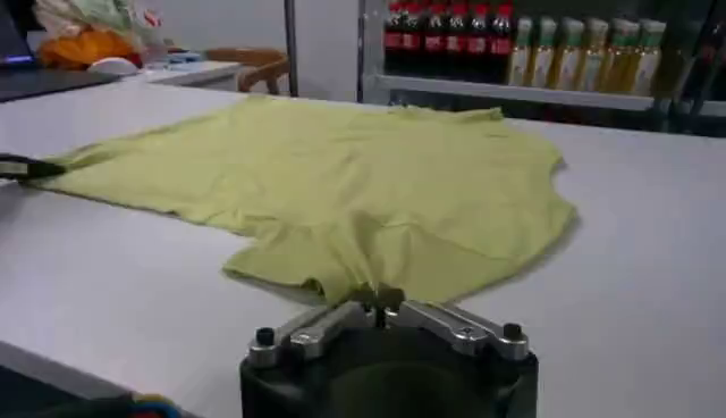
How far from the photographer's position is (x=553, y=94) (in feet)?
3.902

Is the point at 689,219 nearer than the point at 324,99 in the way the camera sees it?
Yes

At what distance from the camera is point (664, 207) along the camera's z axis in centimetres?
34.5

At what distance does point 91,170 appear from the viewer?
388 millimetres

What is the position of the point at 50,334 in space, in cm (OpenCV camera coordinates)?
(-17.0, 6.3, 19.9)

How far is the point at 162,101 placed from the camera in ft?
2.254

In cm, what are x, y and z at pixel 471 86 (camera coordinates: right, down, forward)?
(34.9, -43.5, 126.1)

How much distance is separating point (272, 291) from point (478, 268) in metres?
0.135

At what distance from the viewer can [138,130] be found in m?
0.526

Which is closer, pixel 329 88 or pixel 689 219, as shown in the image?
pixel 689 219

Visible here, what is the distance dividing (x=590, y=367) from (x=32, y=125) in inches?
28.71

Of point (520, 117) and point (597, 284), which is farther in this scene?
point (520, 117)

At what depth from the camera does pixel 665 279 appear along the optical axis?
0.251m

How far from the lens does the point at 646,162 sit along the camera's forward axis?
17.62 inches

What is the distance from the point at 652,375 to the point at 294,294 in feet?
0.638

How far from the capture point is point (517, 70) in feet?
4.016

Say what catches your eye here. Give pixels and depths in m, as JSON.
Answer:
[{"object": "T-shirt", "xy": [340, 182], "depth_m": 0.371}]

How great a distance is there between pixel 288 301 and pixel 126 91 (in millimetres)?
768
